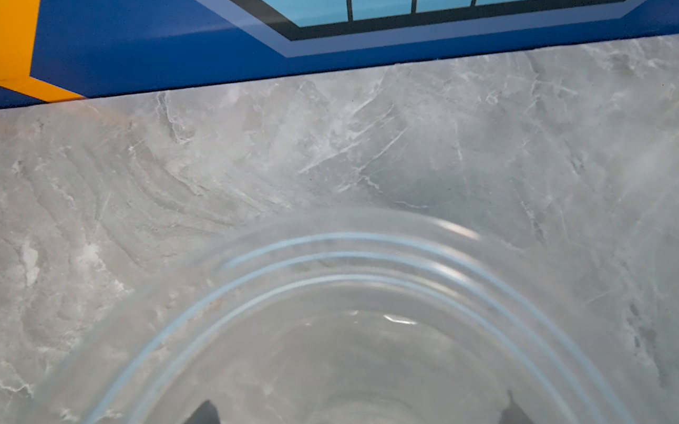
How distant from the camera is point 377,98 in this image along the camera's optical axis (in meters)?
0.208

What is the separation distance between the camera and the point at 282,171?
19.5 cm

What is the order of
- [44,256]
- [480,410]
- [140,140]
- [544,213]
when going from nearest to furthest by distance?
[480,410]
[544,213]
[44,256]
[140,140]

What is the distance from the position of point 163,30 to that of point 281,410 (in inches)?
8.19

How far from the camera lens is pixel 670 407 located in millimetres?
131

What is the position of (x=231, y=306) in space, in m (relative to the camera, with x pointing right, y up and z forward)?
(-0.050, -0.042, 0.169)

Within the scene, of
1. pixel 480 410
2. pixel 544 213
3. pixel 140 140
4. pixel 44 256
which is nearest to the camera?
pixel 480 410

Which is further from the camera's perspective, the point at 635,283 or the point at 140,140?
the point at 140,140

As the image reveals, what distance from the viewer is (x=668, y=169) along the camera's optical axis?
169 millimetres

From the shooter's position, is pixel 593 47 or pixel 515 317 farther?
pixel 593 47

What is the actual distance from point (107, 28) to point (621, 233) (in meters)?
0.297

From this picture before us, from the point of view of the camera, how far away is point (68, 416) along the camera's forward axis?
0.520 ft

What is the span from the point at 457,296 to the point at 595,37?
0.640 ft

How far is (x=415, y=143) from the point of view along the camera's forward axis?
19.3 cm

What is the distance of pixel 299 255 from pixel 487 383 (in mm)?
99

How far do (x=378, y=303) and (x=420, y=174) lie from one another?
0.221ft

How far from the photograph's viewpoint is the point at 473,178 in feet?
0.592

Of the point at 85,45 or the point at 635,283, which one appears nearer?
the point at 635,283

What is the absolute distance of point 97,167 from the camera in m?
0.210

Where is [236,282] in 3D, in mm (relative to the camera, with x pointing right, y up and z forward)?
(-49, -32, 173)

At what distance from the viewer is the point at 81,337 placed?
0.564ft

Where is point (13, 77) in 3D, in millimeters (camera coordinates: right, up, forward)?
(-208, 80, 242)

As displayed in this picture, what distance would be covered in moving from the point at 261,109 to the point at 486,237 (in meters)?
0.144
